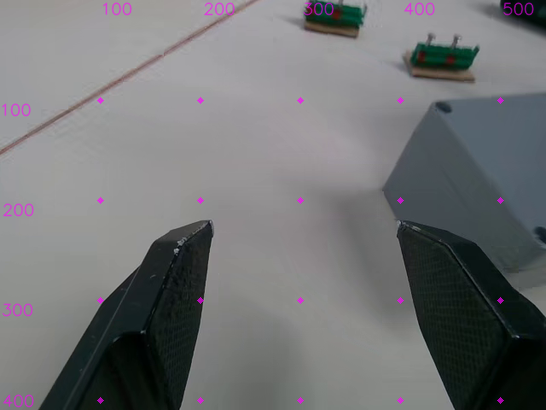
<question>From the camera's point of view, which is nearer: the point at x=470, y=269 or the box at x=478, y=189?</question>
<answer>the point at x=470, y=269</answer>
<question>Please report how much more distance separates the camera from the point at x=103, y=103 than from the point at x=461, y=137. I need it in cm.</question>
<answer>about 6.9 cm</answer>
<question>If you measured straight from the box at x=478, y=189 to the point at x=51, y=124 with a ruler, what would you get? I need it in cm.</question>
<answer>about 21.3 cm</answer>
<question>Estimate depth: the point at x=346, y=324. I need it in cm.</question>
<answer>about 12.9 cm</answer>
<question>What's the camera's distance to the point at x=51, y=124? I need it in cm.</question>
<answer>about 18.5 cm</answer>
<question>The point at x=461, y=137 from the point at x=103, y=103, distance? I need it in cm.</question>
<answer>about 19.0 cm</answer>
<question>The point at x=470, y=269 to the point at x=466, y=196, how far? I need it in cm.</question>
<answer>about 7.1 cm</answer>
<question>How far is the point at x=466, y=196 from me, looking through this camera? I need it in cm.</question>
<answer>about 12.8 cm</answer>
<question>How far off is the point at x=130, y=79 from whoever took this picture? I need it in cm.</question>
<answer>about 21.3 cm</answer>
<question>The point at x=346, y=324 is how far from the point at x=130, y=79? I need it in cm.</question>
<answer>about 19.3 cm</answer>
